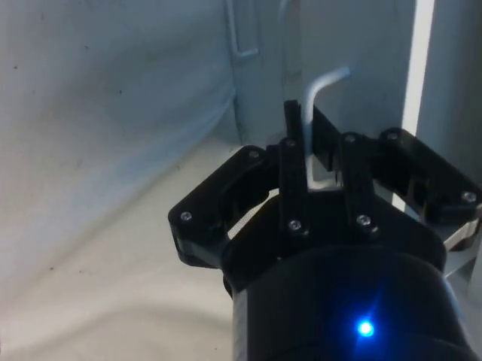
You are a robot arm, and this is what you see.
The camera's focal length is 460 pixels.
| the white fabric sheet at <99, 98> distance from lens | 18.3 inches. |
